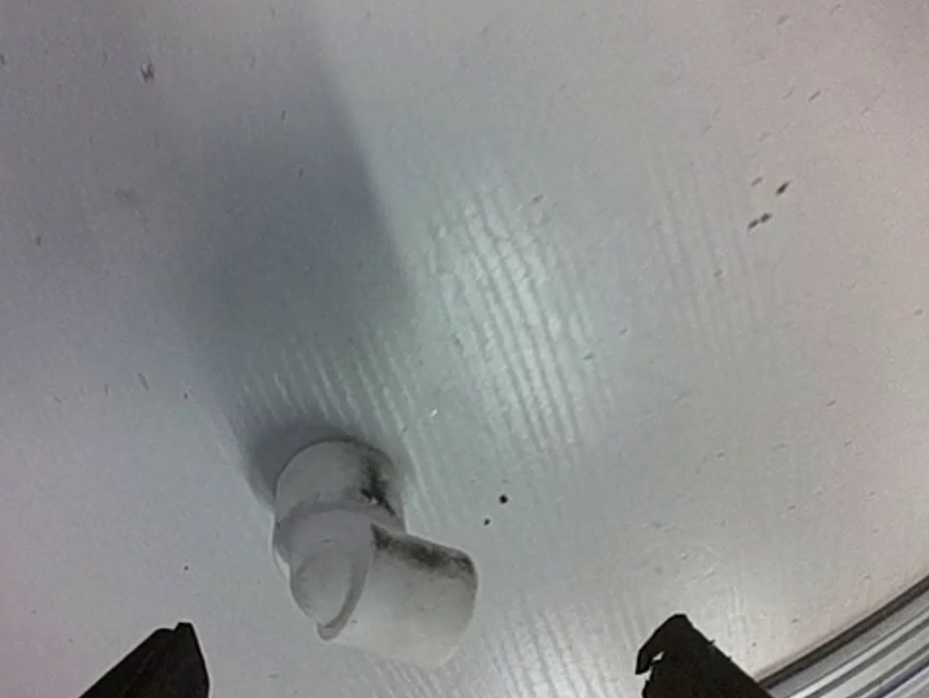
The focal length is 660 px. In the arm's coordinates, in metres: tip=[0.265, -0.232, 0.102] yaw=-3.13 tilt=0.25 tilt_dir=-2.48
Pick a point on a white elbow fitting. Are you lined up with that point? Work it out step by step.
White elbow fitting: pixel (364, 555)
Spot straight below the gripper: (367, 410)
Gap right in the picture ≈ -0.006 m
Gap up in the picture ≈ -0.017 m
Picture right, in the arm's axes = (cos(yaw), sin(yaw)) = (cos(-3.13), sin(-3.13)) = (-1.000, -0.012)
Picture up, in the arm's axes = (-sin(yaw), cos(yaw)) = (0.012, -1.000)
Move = gap right × picture right + gap up × picture up = -0.006 × (-1.000, -0.012) + (-0.017) × (0.012, -1.000) = (0.006, 0.017) m
Goal = tip + move = (0.265, -0.232) + (0.006, 0.017) = (0.271, -0.215) m
Distance to move = √(0.006² + 0.017²) = 0.018 m
Lined up (within 0.02 m)? 0.018 < 0.02, so yes
